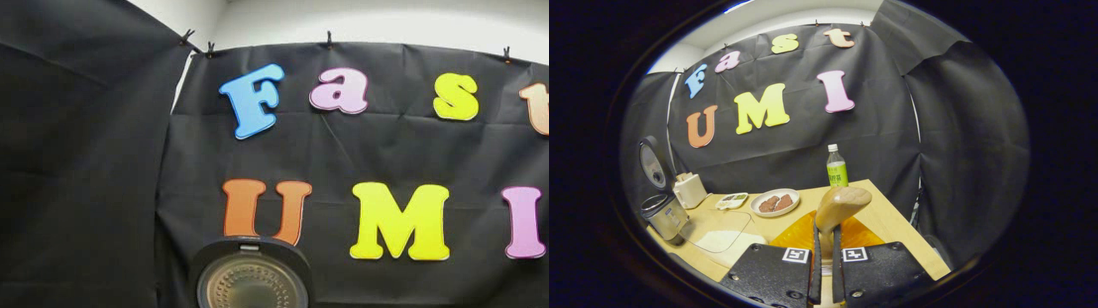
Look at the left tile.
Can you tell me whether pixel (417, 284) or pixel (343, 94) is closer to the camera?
pixel (417, 284)

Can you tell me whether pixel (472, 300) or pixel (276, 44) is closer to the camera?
pixel (472, 300)

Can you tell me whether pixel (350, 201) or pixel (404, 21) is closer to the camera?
pixel (350, 201)

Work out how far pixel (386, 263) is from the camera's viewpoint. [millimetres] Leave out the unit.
924

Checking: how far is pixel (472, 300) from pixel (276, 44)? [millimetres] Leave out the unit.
1454

